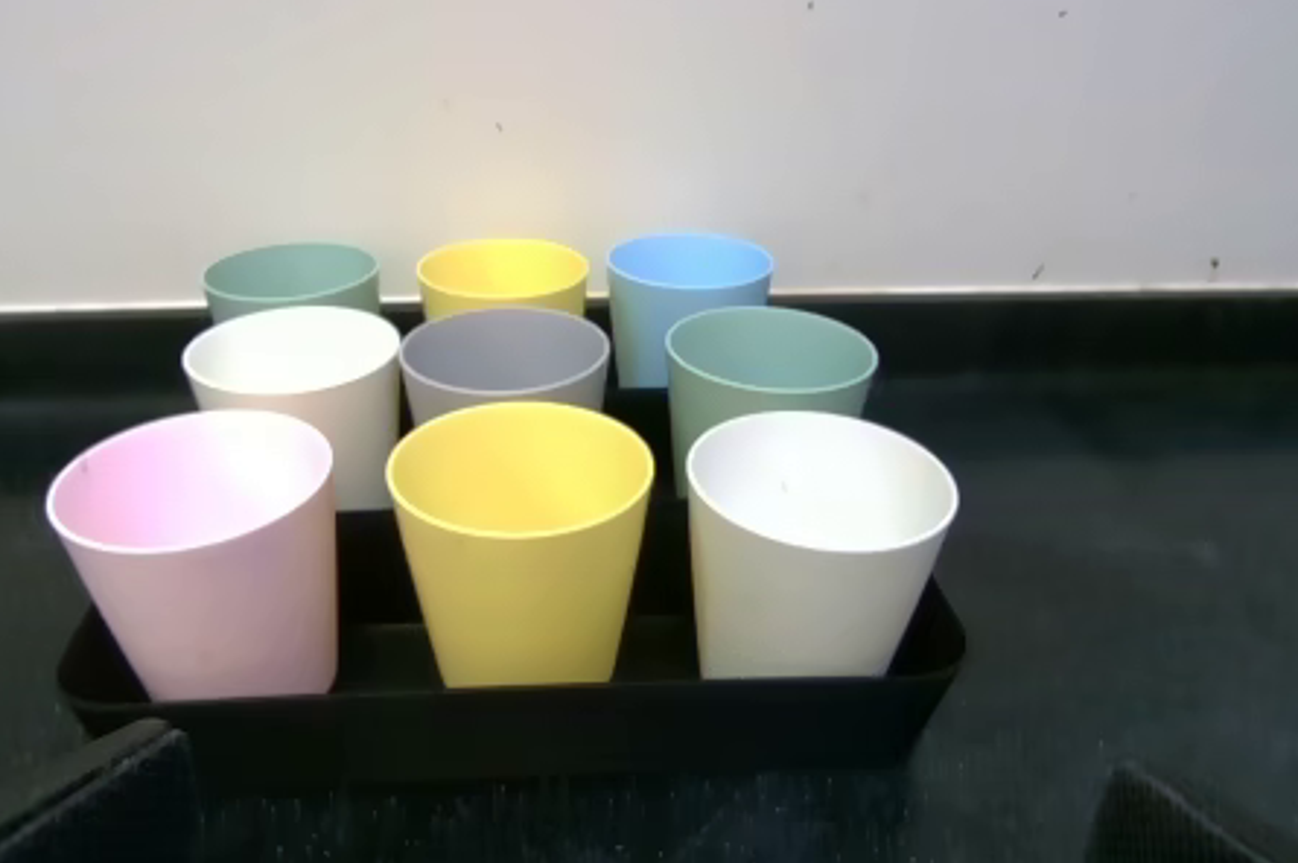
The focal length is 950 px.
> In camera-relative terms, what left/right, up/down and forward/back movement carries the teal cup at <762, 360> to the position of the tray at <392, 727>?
Left: 121 millimeters; down: 118 millimeters; back: 98 millimeters
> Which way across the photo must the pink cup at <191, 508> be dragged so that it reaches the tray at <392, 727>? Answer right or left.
Right
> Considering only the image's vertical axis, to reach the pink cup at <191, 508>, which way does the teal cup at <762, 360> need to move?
Down
